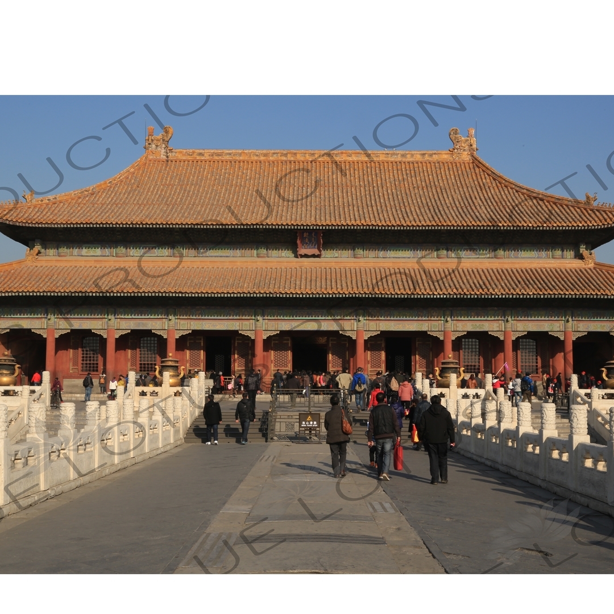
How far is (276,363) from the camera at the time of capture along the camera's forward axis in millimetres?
33942

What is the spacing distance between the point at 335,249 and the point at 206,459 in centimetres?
1995

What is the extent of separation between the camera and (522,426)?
14.2m

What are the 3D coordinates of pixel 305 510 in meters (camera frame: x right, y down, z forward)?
(-0.02, 2.50, 9.67)

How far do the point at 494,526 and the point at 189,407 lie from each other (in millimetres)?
15008

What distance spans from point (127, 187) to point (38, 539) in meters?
31.0

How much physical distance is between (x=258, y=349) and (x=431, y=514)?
23.2m

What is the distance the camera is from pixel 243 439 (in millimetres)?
19606

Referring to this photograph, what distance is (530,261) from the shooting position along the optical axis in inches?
1370

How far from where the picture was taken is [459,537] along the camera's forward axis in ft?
27.2

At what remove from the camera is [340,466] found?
13084 mm

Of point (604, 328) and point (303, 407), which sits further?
point (604, 328)

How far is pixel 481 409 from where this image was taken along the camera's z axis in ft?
64.9

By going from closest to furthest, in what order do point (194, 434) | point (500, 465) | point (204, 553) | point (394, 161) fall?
point (204, 553), point (500, 465), point (194, 434), point (394, 161)

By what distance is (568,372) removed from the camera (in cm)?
3275

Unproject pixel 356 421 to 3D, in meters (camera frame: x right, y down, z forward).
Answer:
(1.42, 3.31, 22.77)

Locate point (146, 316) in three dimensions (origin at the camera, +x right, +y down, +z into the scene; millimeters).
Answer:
(-6679, 393, 32973)

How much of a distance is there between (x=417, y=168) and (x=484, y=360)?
10994mm

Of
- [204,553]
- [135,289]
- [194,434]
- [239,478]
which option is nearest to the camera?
[204,553]

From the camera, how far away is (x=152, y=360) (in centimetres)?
3434

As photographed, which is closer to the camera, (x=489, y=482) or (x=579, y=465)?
(x=579, y=465)

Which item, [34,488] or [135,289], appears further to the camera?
[135,289]

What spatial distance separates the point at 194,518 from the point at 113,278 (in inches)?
996
